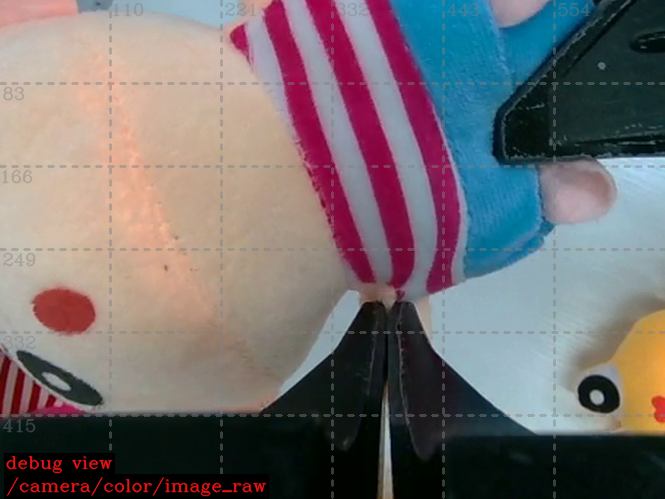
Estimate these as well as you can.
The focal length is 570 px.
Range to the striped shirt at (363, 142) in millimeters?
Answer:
123 millimeters
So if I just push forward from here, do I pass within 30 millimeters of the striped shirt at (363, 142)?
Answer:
No
